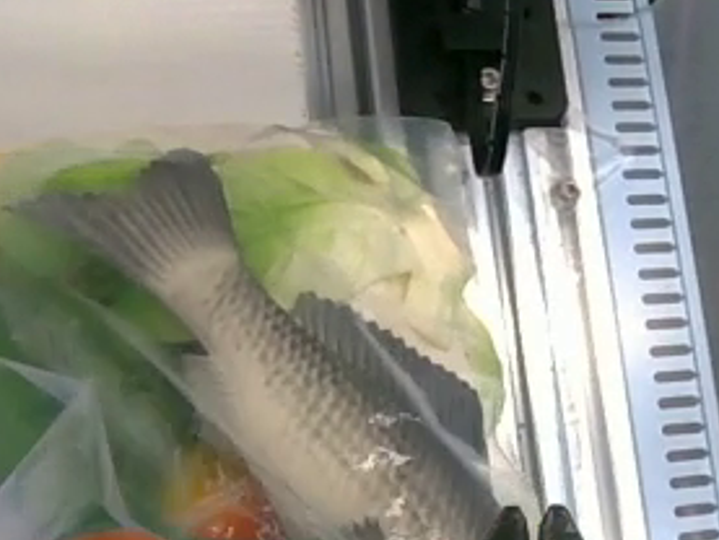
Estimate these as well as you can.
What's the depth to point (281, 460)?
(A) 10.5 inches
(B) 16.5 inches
(A)
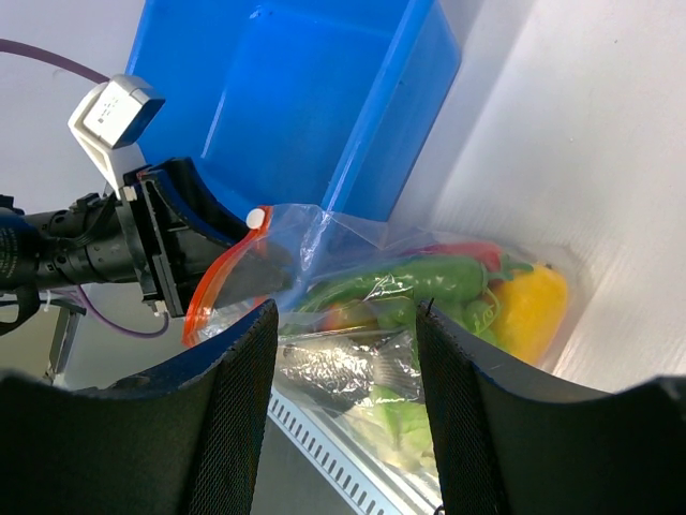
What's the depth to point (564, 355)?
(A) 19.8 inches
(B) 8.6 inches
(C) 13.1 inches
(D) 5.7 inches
(C)
